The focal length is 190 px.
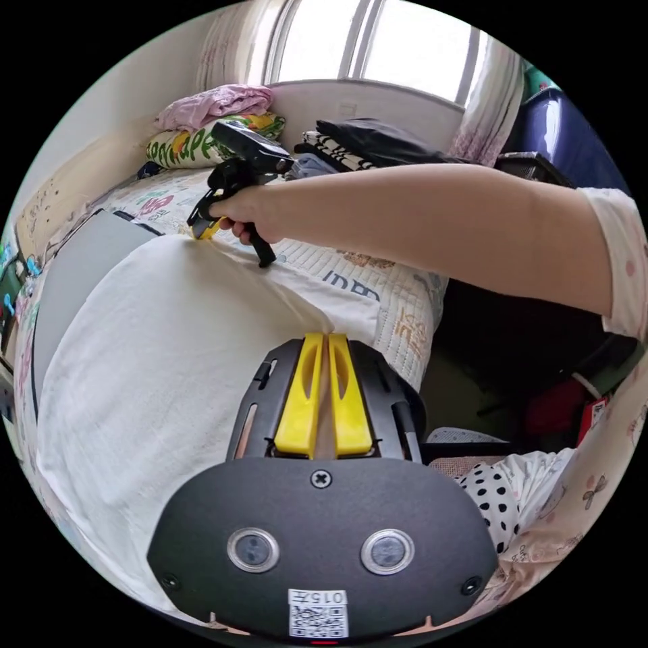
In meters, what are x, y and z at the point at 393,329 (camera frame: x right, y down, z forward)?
(0.132, -0.004, 0.356)

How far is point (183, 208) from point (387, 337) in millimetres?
847

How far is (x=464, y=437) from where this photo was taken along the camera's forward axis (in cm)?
57.0

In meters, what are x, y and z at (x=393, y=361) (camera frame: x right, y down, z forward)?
(0.118, 0.052, 0.315)

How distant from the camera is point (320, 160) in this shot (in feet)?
1.569

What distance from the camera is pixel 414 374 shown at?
1.082 ft

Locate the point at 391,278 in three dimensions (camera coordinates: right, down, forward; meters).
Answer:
(0.157, -0.126, 0.430)

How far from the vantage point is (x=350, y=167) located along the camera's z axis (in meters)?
0.430

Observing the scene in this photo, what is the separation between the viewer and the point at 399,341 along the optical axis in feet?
1.137

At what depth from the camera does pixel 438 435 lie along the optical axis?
599 millimetres

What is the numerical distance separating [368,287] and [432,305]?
0.691 ft

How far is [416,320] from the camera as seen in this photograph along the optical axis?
1.306ft

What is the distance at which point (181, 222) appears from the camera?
1.517 ft

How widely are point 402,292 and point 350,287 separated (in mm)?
133

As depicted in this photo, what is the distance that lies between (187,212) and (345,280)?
25.18 inches

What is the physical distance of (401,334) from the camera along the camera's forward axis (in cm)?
35.7
